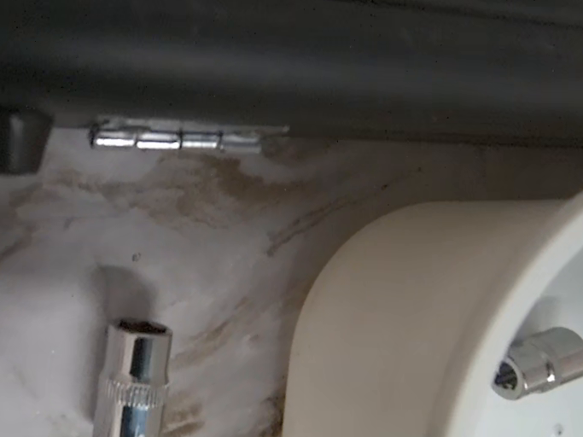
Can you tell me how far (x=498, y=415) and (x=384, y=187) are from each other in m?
0.084

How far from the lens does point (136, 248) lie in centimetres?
13.7

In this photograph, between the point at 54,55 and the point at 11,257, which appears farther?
the point at 11,257

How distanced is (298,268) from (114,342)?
2.23 inches

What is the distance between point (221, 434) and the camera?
0.510 ft

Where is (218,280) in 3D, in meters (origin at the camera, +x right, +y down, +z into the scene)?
(-0.019, 0.015, 0.150)

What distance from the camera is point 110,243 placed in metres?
0.133

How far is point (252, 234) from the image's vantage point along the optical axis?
0.506 feet

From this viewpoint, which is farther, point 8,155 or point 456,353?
point 456,353

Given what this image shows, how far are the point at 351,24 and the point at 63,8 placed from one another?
0.133 feet

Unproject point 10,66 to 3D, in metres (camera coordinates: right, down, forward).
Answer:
(-0.032, -0.017, 0.062)

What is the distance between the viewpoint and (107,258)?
13.2 centimetres

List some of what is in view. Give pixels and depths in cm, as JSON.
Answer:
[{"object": "white shallow plastic storage box", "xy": [359, 392], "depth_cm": 12.5}, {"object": "small chrome socket", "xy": [132, 392], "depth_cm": 12.4}]

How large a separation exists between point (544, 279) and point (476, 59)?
3.5cm

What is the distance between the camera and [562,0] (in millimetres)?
109

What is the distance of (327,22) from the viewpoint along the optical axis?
85mm

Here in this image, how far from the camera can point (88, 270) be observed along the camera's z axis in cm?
13.0

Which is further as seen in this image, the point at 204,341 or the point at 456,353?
the point at 204,341
